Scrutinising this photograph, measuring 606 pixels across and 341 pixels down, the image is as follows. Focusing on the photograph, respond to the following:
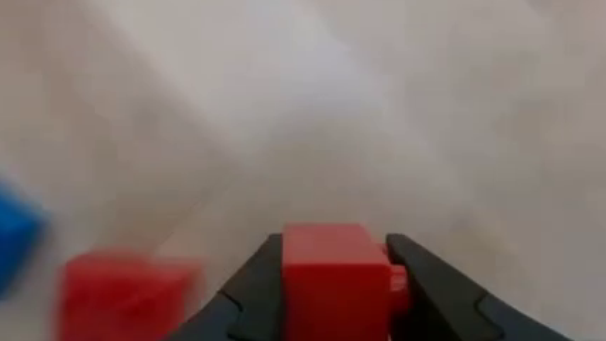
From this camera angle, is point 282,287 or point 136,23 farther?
point 136,23

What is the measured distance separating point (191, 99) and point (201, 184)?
24 millimetres

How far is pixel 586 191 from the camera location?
0.130m

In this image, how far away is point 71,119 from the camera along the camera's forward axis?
13.1 centimetres

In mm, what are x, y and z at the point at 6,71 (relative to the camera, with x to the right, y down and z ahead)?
(-86, -29, 131)

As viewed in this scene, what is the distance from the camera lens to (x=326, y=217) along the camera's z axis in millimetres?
131

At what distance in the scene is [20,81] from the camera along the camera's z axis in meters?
0.131

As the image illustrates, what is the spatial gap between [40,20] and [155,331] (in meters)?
0.093

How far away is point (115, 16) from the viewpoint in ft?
0.425

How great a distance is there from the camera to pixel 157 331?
11.4 centimetres

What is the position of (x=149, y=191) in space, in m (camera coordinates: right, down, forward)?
(-0.044, 0.006, 0.132)

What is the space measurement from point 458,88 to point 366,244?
2.32 inches

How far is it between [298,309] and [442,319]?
2.4cm

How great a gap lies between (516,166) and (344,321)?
7.7cm

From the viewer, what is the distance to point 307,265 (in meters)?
0.080

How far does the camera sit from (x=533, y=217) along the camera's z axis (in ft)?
0.428

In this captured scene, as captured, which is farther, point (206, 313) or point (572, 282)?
point (572, 282)

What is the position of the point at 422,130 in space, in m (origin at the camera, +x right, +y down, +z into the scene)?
(0.034, -0.011, 0.130)

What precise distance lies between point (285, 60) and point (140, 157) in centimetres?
5.0

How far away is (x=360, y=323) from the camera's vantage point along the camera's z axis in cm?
8.0
